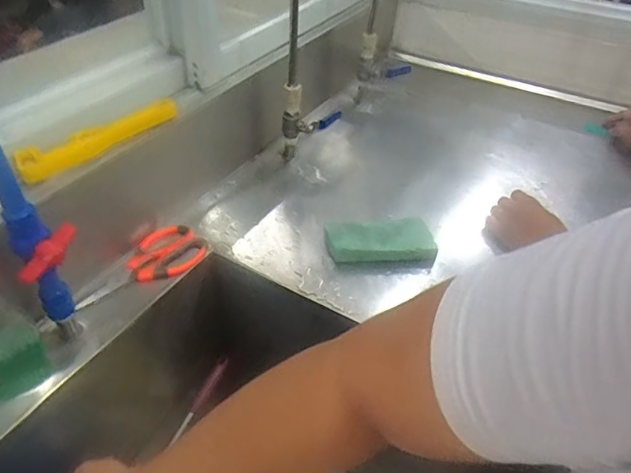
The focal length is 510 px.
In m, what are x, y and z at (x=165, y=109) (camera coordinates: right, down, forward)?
(-0.192, -0.163, 0.645)

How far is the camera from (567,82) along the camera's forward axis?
42.26 inches

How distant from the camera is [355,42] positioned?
123.1cm

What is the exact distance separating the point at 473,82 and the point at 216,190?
0.65 m

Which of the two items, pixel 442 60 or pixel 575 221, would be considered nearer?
pixel 575 221

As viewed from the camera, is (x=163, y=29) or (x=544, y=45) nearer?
(x=163, y=29)

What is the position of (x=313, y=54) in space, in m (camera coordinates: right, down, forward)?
(-0.005, -0.397, 1.109)

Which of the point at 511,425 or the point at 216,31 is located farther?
the point at 216,31

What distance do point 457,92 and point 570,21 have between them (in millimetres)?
247

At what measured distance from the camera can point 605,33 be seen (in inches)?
39.03

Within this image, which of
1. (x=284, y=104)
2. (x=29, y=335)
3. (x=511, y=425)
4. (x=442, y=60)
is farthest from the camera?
(x=442, y=60)

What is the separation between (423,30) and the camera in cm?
115.7

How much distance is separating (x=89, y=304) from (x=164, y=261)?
10.5 centimetres

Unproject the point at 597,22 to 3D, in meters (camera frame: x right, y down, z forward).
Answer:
(0.540, -0.411, 0.994)

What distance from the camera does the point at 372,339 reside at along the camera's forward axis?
0.30 meters

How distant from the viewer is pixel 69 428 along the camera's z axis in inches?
31.42

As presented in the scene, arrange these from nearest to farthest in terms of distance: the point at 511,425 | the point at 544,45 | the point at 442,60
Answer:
1. the point at 511,425
2. the point at 544,45
3. the point at 442,60

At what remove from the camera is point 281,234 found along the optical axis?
728 mm

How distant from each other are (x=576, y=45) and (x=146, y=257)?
92.4 centimetres

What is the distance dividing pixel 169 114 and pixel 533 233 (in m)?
0.52

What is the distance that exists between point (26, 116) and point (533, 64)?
96.7cm

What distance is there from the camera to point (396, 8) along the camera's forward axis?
44.17 inches

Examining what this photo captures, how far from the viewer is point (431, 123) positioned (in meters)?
1.04
